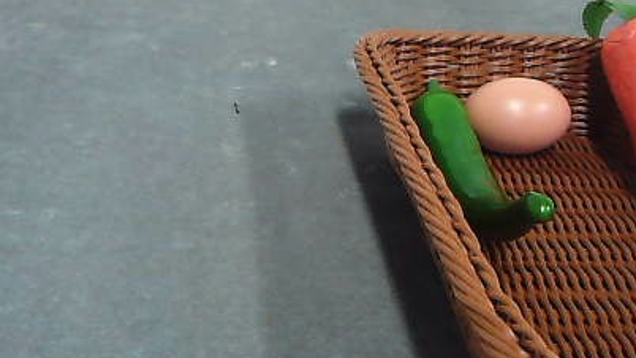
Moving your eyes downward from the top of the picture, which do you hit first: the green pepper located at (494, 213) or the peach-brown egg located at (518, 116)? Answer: The peach-brown egg.
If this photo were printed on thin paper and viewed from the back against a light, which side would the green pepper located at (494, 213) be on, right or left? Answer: Left.
